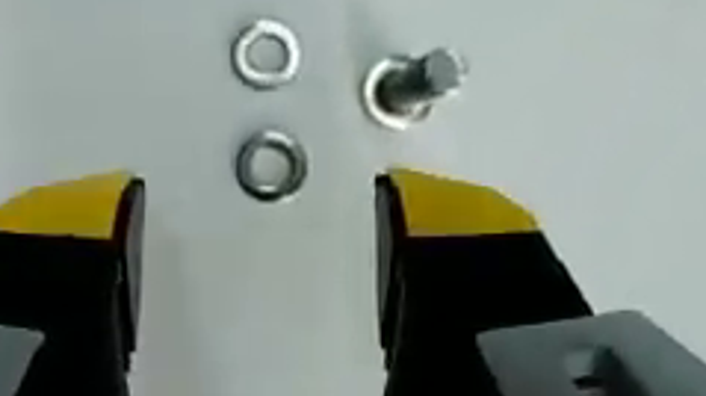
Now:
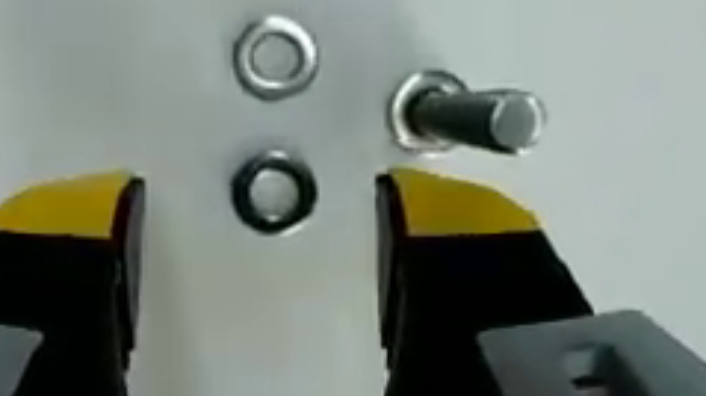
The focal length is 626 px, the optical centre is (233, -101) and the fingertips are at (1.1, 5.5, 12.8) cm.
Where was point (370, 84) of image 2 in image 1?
[348, 73]
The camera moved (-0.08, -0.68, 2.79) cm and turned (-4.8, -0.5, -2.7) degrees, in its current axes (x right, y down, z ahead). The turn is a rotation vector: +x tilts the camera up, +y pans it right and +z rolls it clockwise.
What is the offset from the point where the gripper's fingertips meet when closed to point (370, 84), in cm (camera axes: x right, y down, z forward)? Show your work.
Same point in image 1: (348, 73)
Lens distortion: small
Without the rotation = (348, 73) rotated by (4.8, 0.5, 2.7) degrees = (344, 23)
Disparity in y = 23 - 84 = -61 px
Pixels from centre = 23 - (-101) = 124 px
Depth = (focal length * move down - pixels from centre * move ahead) / disparity = (626 * (-0.68) - 124 * 2.79) / (-61) = (-425.68 - 345.96) / (-61) = -771.64 / (-61) = 12.6 cm
Right of the camera ~ 2.9 cm
Down from the camera ~ 3.9 cm
From the fingertips = (right, down, depth) - fingertips = (2.9, 3.9, 12.6) - (1.1, 5.5, 12.8) = (1.8, -1.6, -0.2) cm
Between the fingers? maybe
